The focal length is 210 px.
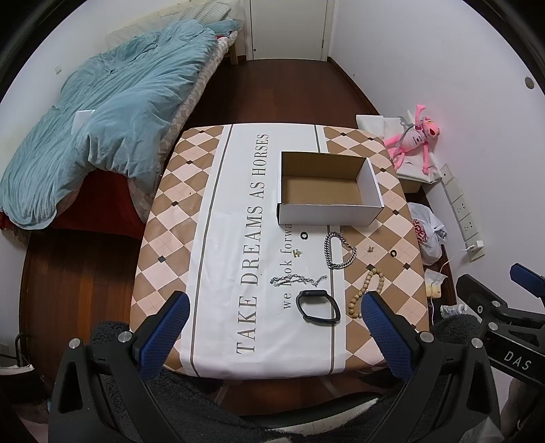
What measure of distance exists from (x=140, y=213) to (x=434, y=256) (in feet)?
3.599

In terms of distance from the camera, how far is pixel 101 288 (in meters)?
0.746

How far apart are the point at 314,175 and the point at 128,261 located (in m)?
0.903

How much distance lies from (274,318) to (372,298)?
0.790ft

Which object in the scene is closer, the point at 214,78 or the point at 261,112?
the point at 261,112

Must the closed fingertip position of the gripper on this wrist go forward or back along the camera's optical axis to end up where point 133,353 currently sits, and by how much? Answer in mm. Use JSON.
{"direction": "back", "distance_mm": 74}

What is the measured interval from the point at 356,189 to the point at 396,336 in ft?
1.282

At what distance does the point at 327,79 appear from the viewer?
1.555 m

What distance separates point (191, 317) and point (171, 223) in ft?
0.615

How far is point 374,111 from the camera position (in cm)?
122.2

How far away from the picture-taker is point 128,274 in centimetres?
78.9

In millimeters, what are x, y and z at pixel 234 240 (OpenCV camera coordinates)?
(-67, 16, 366)

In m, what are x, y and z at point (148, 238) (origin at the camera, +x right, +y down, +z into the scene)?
(-0.249, 0.015, 0.367)

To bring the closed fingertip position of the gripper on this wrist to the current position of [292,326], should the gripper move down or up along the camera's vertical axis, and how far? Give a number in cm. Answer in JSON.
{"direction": "down", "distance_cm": 11.5}

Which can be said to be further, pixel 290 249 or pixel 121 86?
pixel 121 86

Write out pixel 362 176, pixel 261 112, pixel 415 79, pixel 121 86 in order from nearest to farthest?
pixel 362 176 < pixel 121 86 < pixel 415 79 < pixel 261 112

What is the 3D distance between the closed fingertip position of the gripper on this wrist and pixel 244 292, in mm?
211

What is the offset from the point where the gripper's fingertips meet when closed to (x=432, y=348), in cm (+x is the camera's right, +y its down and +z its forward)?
(6.2, 1.1, -7.7)

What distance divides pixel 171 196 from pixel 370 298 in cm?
42.7

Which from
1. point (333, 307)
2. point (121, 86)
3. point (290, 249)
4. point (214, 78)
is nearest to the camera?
point (333, 307)

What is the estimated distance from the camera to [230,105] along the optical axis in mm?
1305

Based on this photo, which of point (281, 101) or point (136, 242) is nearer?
point (136, 242)

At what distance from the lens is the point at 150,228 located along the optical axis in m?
0.377

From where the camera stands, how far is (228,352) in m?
0.283

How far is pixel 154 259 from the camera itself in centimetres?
34.8

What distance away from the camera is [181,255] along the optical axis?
1.157 ft

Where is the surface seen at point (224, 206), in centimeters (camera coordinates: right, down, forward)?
(-9.5, -4.8, 39.7)
